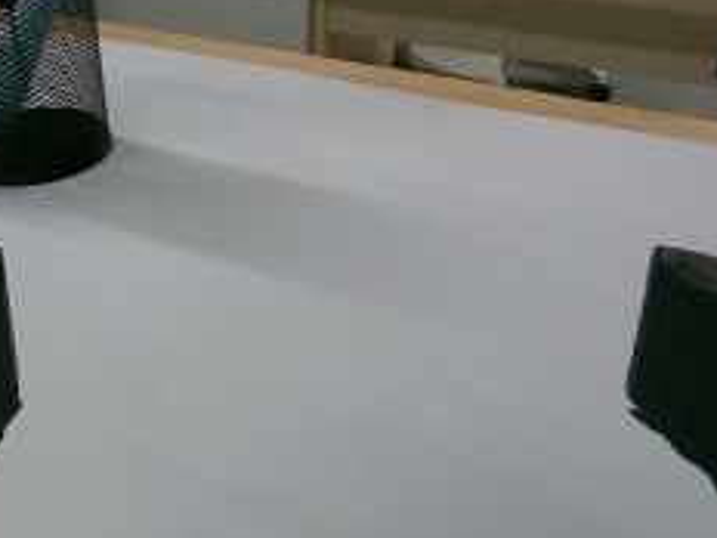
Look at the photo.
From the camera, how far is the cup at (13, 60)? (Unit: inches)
It's roughly 10.7 inches from the lens.
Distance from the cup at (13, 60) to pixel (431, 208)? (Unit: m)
Around 0.197 meters, point to point.
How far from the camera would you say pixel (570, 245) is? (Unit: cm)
29.4 centimeters, roughly.
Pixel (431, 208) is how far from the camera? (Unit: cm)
The camera is 31.2 centimeters from pixel (431, 208).
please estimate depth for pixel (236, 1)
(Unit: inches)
Roughly 59.2 inches from the viewpoint.
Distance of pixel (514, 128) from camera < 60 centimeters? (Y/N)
Y
